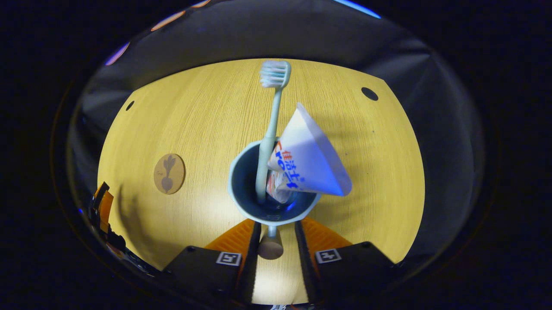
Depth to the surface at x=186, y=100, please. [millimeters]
Somewhere near 246 millimeters.
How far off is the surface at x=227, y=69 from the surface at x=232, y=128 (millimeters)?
roughly 228 millimeters
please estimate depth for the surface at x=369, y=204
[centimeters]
Roughly 18.7 centimeters from the viewpoint.
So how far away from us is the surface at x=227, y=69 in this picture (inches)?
Roughly 11.0 inches.
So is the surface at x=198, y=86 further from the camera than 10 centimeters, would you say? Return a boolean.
True
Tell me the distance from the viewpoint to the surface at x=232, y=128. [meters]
Roughly 0.225 meters.
